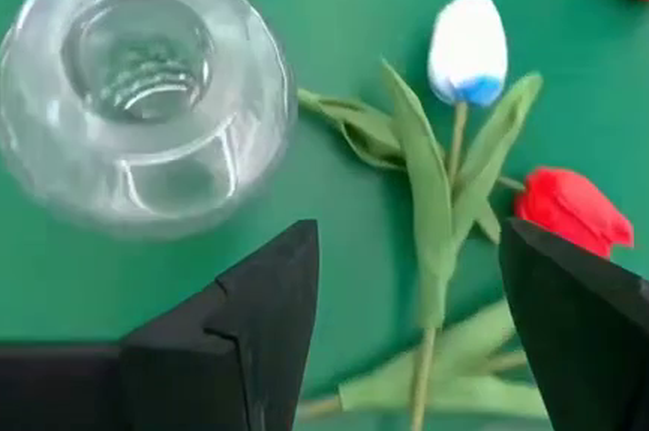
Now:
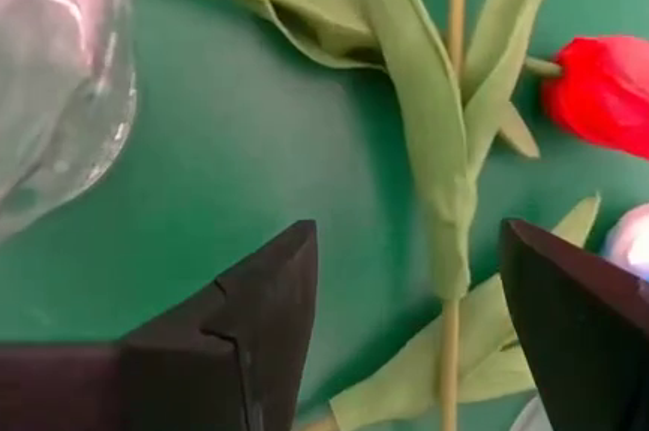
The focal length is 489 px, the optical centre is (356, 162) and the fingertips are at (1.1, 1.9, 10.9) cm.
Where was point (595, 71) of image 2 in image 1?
[546, 190]
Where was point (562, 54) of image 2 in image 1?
[528, 178]
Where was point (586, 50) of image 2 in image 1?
[543, 176]
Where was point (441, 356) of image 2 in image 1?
[417, 370]
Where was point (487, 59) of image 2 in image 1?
[472, 172]
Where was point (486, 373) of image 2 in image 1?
[448, 389]
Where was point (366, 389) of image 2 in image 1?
[365, 381]
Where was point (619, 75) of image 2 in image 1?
[561, 196]
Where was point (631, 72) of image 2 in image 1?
[569, 195]
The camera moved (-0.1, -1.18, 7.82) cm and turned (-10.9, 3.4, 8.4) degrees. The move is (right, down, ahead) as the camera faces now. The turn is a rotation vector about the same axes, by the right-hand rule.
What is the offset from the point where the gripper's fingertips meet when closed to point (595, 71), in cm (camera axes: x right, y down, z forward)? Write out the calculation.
In image 1: (546, 190)
Lens distortion: small
Corrected for the turn = (546, 190) rotated by (10.9, -3.4, -8.4) degrees = (511, 71)
Parallax in x = 511 − 595 = -84 px
Pixels from centre = 511 − 356 = 155 px
Depth = (focal length × move right − pixels from centre × move ahead) ÷ parallax = (489 × (-0.1) − 155 × 7.82) ÷ (-84) = (-48.9 − 1212.1) ÷ (-84) = -1261 ÷ (-84) = 15.0 cm
Right of the camera = (x − centre x) × depth ÷ focal length = (595 − 356) × 15.0 ÷ 489 = 7.3 cm
Down from the camera = (y − centre y) × depth ÷ focal length = (71 − 162) × 15.0 ÷ 489 = -2.8 cm
Offset = (right, down, depth) − fingertips = (7.3, -2.8, 15.0) − (1.1, 1.9, 10.9) = (6.2, -4.7, 4.1) cm
If I closed now, would that point be between the fingertips? no
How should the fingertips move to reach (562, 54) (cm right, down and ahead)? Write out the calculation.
In image 1: (528, 178)
Lens distortion: small
Corrected for the turn = (528, 178) rotated by (10.9, -3.4, -8.4) degrees = (492, 62)
Parallax in x = 492 − 562 = -70 px
Pixels from centre = 492 − 356 = 136 px
Depth = (focal length × move right − pixels from centre × move ahead) ÷ parallax = (489 × (-0.1) − 136 × 7.82) ÷ (-70) = (-48.9 − 1063.52) ÷ (-70) = -1112.42 ÷ (-70) = 15.9 cm
Right of the camera = (x − centre x) × depth ÷ focal length = (562 − 356) × 15.9 ÷ 489 = 6.7 cm
Down from the camera = (y − centre y) × depth ÷ focal length = (54 − 162) × 15.9 ÷ 489 = -3.5 cm
Offset = (right, down, depth) − fingertips = (6.7, -3.5, 15.9) − (1.1, 1.9, 10.9) = (5.6, -5.4, 5.0) cm
If I closed now, would that point be between the fingertips? no
